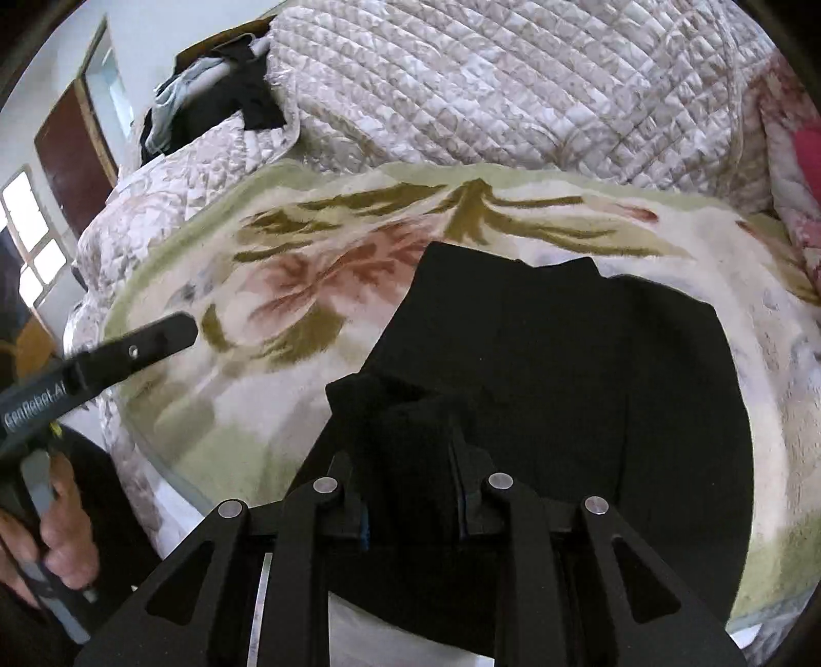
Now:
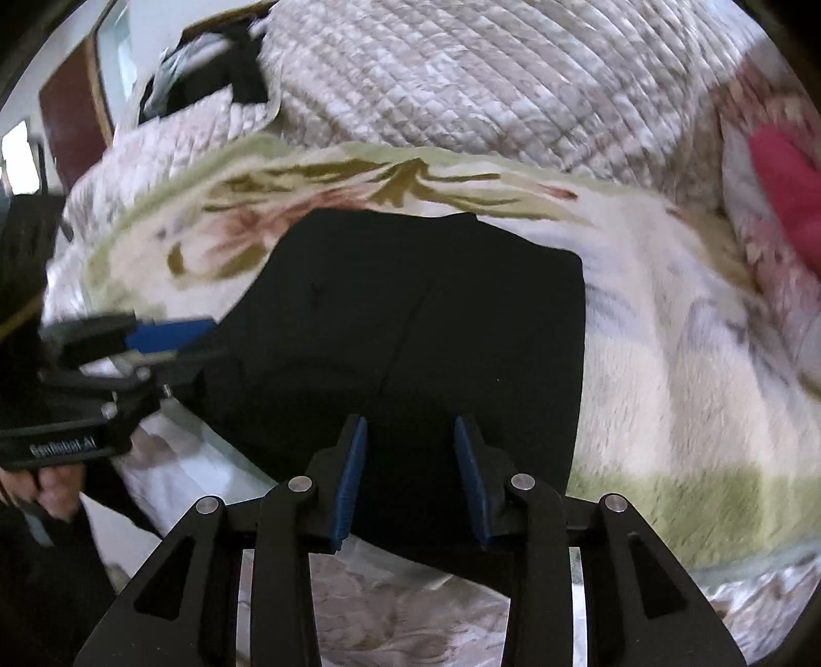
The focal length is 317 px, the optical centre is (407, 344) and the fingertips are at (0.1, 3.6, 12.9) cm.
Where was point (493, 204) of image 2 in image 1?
[590, 237]
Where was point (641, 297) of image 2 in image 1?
[748, 339]
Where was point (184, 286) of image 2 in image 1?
[235, 369]
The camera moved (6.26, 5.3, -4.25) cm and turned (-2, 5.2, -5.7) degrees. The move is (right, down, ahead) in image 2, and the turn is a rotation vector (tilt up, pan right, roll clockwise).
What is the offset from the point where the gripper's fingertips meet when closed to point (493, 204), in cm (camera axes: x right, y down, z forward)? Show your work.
In image 1: (590, 237)
Lens distortion: too large to triangulate
Depth by eye ≈ 28.7 cm
Right of the camera ≈ 8.6 cm
Down from the camera ≈ -14.0 cm
From the fingertips = (right, down, depth) - fingertips = (8.6, -14.0, 28.7) - (0.1, 3.6, 12.9) = (8.5, -17.6, 15.8) cm
If I closed now, would that point be between the fingertips? no
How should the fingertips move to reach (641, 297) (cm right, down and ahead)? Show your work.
In image 1: (748, 339)
Lens distortion: too large to triangulate
Depth by eye ≈ 18.8 cm
Right of the camera ≈ 17.5 cm
Down from the camera ≈ -3.5 cm
From the fingertips = (right, down, depth) - fingertips = (17.5, -3.5, 18.8) - (0.1, 3.6, 12.9) = (17.4, -7.1, 5.9) cm
If I closed now, would that point be between the fingertips? no
